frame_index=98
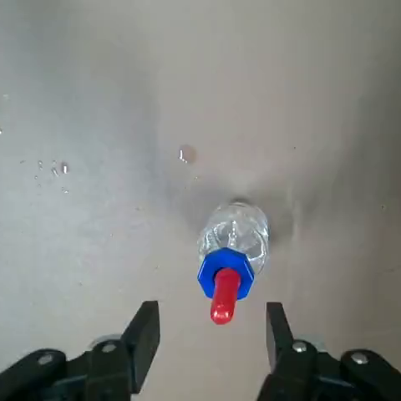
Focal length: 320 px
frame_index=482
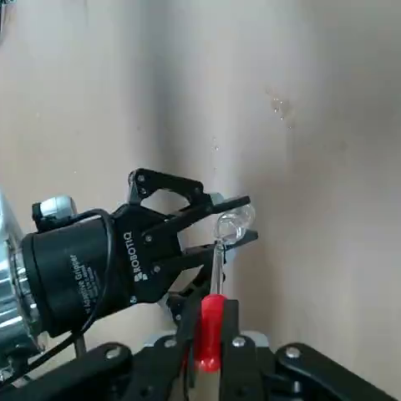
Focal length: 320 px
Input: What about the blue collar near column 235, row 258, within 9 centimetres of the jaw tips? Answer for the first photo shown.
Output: Yes
